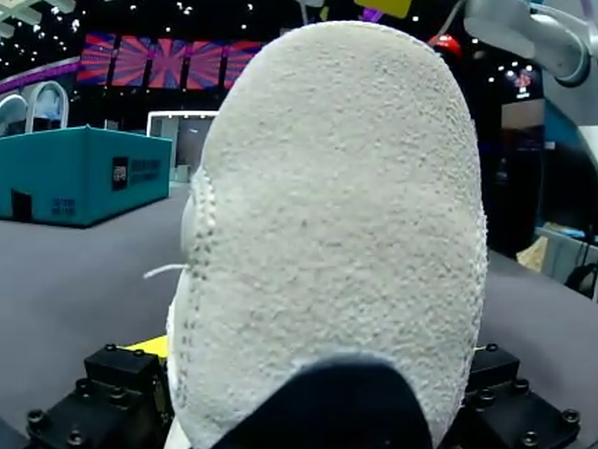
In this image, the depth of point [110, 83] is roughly four thousand two hundred twenty-six millimetres.
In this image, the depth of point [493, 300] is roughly two hundred twenty-three millimetres.
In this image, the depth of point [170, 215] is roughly four hundred eighty millimetres.
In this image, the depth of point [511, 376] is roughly sixty-two millimetres.
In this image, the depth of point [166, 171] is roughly six hundred forty-seven millimetres.
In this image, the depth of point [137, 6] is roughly three thousand nine hundred thirty millimetres.
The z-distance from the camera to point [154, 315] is one hundred sixty-nine millimetres.
